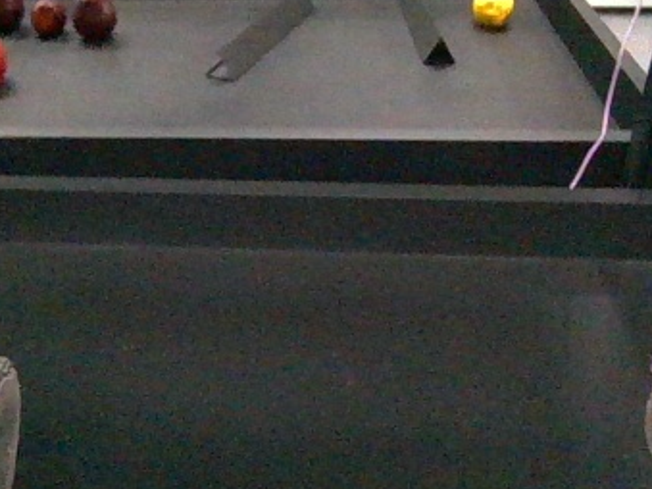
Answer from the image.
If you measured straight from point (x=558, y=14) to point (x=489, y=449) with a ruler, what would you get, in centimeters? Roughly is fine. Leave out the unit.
95
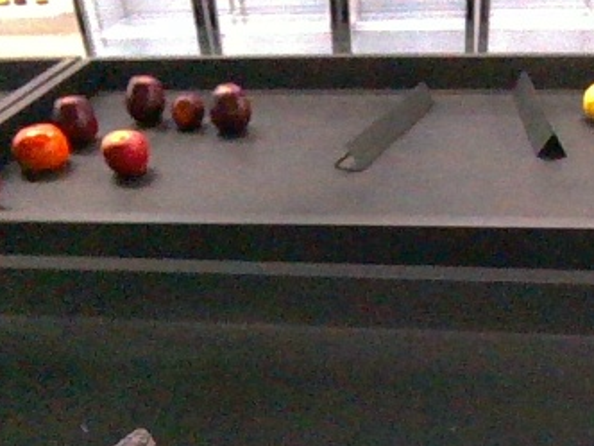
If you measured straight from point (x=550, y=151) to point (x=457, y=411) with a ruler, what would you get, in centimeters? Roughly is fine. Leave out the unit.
64
